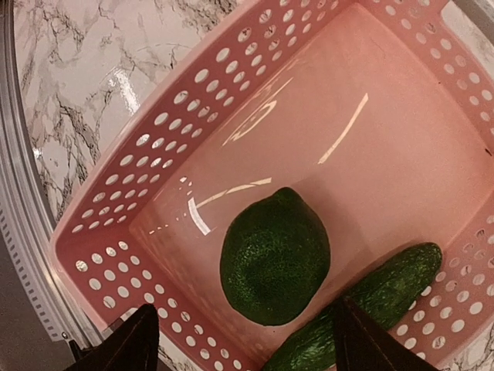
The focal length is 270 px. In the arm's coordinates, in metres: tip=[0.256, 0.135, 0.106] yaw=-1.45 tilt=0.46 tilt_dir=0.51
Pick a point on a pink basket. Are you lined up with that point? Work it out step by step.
Pink basket: at (155, 154)
Where the gripper would land: (257, 279)
Offset right in the picture ~ -0.063 m
Offset up in the picture ~ 0.067 m
Picture right, in the arm's axes = (cos(yaw), sin(yaw)) = (cos(-1.45), sin(-1.45)) = (0.121, -0.993)
Picture up, in the arm's axes = (-sin(yaw), cos(yaw)) = (0.993, 0.121)
Move = offset right * picture right + offset up * picture up = -0.063 * (0.121, -0.993) + 0.067 * (0.993, 0.121) = (0.059, 0.071) m
Goal = tip + move = (0.256, 0.135) + (0.059, 0.071) = (0.315, 0.206) m
Length of the move = sqrt(0.059**2 + 0.071**2) = 0.092 m
Lined up (within 0.02 m)? 0.092 >= 0.02, so no
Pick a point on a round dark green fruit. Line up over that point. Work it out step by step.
Round dark green fruit: at (274, 256)
Where the gripper would land: (257, 279)
Offset right in the picture ~ 0.009 m
Offset up in the picture ~ 0.013 m
Picture right, in the arm's axes = (cos(yaw), sin(yaw)) = (cos(-1.45), sin(-1.45)) = (0.121, -0.993)
Picture up, in the arm's axes = (-sin(yaw), cos(yaw)) = (0.993, 0.121)
Move = offset right * picture right + offset up * picture up = 0.009 * (0.121, -0.993) + 0.013 * (0.993, 0.121) = (0.014, -0.007) m
Goal = tip + move = (0.256, 0.135) + (0.014, -0.007) = (0.270, 0.128) m
Length of the move = sqrt(0.014**2 + (-0.007)**2) = 0.016 m
Lined up before moving (within 0.02 m)? 0.016 < 0.02, so yes
